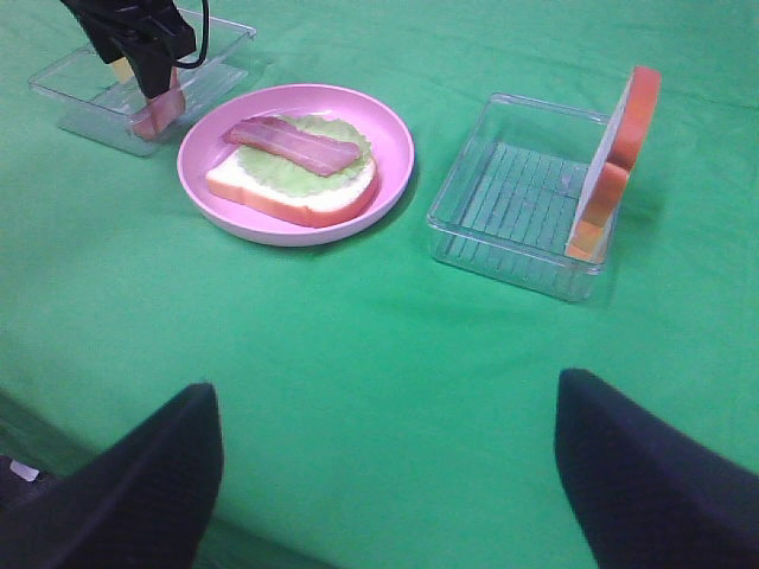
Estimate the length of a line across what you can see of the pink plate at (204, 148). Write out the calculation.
Actual size: about 20.1 cm
Edges: (178, 165), (412, 165)
Size in pixels = 412 - 178 = 234 px
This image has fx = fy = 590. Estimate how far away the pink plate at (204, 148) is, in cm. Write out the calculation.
Depth = focal length * actual size / size in pixels = 590 * 20.1 / 234 = 50.7 cm
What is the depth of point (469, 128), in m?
0.594
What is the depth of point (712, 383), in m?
0.404
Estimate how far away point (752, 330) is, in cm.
43.3
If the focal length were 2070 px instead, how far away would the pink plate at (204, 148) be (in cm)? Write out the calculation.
Depth = focal length * actual size / size in pixels = 2070 * 20.1 / 234 = 177.8 cm
